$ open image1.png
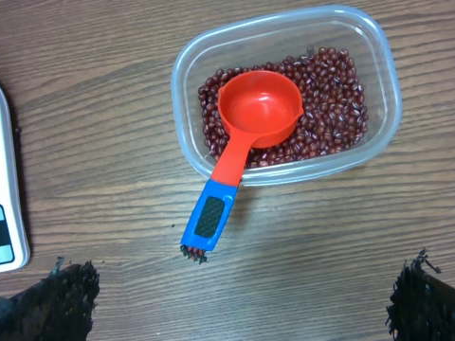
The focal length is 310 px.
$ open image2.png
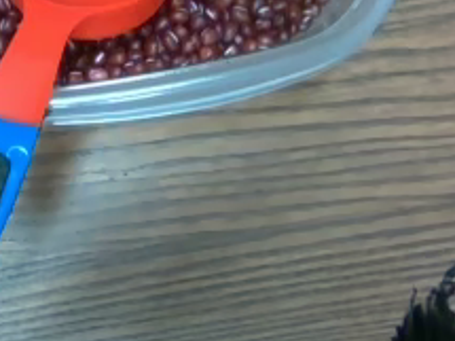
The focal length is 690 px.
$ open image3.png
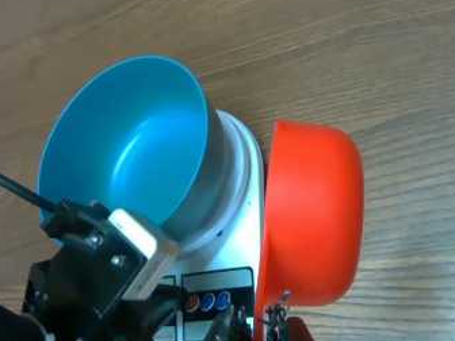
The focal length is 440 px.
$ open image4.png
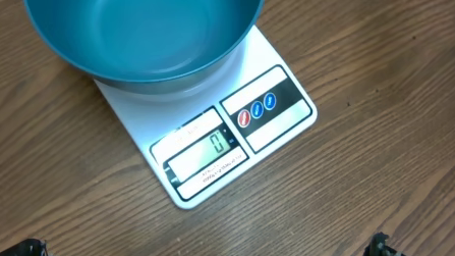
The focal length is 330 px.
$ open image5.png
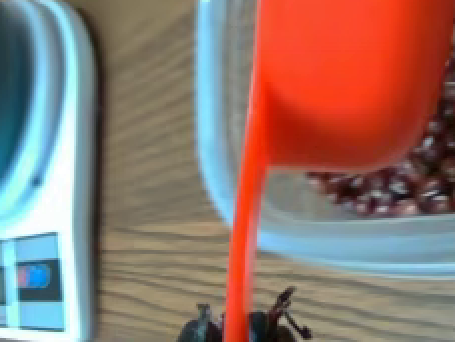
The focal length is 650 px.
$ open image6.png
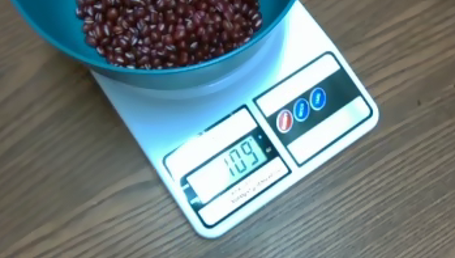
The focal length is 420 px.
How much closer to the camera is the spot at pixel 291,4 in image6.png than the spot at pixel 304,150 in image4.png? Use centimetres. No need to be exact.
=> 9 cm
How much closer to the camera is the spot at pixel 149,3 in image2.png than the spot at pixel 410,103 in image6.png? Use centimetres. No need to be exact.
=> 8 cm
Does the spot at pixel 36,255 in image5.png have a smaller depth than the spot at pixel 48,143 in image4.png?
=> No
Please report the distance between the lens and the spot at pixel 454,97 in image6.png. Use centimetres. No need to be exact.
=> 32 cm
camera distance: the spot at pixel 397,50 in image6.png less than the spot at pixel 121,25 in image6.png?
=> No
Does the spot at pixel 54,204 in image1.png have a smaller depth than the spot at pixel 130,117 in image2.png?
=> No
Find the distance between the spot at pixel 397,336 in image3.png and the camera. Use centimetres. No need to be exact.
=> 30 cm
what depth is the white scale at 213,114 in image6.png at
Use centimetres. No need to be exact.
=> 29 cm
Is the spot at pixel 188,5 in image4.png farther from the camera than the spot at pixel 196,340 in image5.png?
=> Yes
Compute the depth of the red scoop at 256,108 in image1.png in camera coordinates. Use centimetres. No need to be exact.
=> 26 cm
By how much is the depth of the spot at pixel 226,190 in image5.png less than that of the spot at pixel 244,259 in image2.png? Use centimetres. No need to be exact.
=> 10 cm
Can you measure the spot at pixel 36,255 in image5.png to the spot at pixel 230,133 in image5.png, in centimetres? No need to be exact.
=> 23 cm
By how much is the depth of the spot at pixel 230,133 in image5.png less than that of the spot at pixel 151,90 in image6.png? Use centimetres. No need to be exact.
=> 9 cm
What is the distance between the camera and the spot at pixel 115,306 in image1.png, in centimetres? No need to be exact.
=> 30 cm
